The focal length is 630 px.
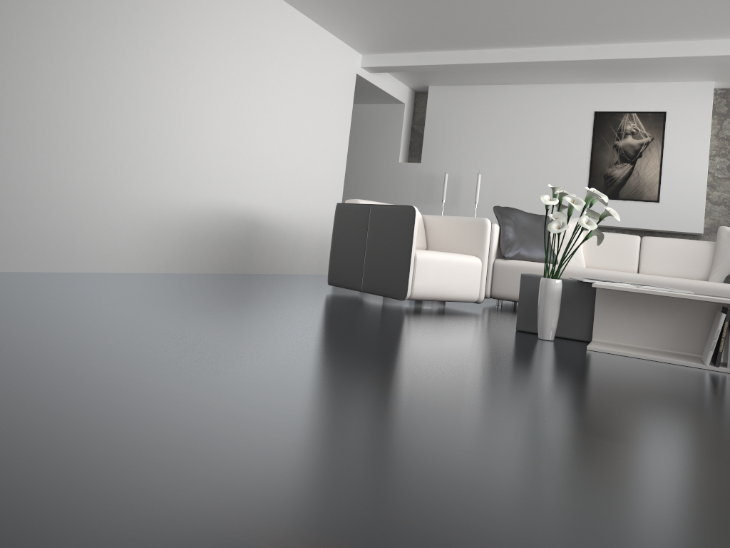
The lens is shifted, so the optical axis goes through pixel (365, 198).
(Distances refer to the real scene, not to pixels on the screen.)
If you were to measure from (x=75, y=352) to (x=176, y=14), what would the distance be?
3.40 metres

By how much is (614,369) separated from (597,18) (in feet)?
12.3

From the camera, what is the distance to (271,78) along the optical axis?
566 centimetres

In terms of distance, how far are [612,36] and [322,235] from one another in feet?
11.2

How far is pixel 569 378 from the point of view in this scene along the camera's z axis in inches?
86.0

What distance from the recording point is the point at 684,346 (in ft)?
10.1

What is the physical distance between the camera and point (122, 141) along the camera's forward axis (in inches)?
166

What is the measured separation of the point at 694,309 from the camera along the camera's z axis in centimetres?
307

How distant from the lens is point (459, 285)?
4.27 metres

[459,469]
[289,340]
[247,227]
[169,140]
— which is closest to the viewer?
[459,469]

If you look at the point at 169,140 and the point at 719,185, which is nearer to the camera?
the point at 169,140

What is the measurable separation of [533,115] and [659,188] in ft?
5.35

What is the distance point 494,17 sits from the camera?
5.59 m

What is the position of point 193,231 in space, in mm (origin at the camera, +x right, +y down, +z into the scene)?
(-1337, 257, 4896)

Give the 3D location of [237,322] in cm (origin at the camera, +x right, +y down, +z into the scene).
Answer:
(-54, 52, 263)

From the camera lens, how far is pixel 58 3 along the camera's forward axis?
374 cm

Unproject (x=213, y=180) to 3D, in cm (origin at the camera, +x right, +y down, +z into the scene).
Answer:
(-122, -14, 506)

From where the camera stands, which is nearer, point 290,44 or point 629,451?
point 629,451

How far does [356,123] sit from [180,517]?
311 inches

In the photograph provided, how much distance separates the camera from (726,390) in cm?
229

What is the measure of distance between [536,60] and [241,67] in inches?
115

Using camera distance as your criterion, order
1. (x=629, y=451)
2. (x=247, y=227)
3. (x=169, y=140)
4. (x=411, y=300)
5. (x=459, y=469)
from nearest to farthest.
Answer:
1. (x=459, y=469)
2. (x=629, y=451)
3. (x=411, y=300)
4. (x=169, y=140)
5. (x=247, y=227)

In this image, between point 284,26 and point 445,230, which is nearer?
point 445,230
